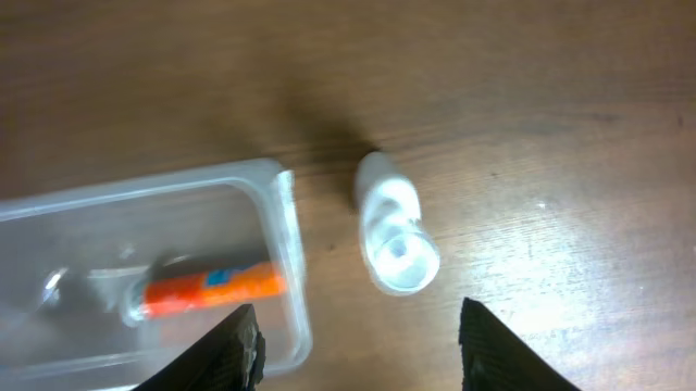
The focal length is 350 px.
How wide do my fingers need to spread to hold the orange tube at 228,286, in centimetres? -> 2.7 centimetres
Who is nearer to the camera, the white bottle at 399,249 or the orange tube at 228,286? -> the white bottle
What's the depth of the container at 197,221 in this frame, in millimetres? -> 294 millimetres
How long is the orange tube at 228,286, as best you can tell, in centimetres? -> 11.5 centimetres
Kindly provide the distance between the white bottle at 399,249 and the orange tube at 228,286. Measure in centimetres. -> 15.8 centimetres
